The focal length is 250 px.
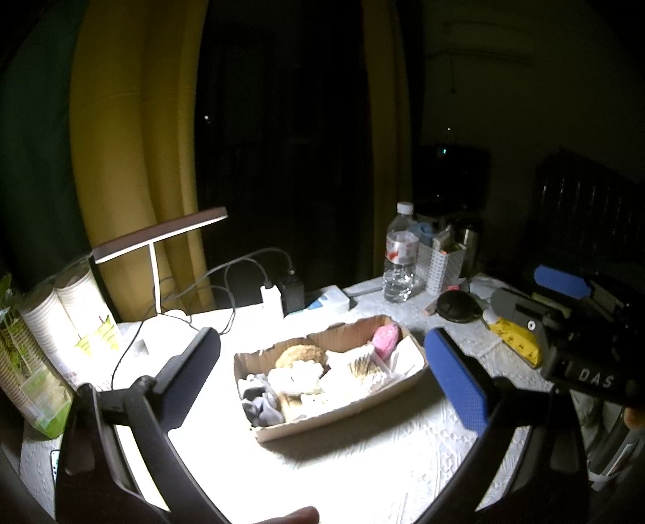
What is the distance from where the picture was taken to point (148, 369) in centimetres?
33.0

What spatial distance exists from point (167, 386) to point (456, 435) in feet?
1.202

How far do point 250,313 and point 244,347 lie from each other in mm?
99

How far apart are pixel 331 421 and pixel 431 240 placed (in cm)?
43.7

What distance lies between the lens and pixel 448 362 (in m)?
0.086

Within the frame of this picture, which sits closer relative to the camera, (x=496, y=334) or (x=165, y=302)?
(x=496, y=334)

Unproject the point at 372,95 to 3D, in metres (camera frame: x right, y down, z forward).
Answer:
(0.215, -0.688, 0.854)

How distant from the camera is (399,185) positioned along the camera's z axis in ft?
3.500

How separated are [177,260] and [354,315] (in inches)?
17.07

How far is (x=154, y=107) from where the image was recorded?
347 mm

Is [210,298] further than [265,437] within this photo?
Yes

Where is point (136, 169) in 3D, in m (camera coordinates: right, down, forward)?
(-0.361, -0.177, 0.362)

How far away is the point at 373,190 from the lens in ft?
3.411

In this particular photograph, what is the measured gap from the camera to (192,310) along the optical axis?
60.4 centimetres

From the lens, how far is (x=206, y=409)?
0.946ft

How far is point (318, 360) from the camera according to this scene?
0.332 metres

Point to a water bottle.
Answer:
(401, 258)

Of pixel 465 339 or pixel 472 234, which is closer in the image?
pixel 465 339

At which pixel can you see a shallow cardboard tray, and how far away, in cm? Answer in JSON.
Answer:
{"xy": [334, 412], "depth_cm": 25.4}
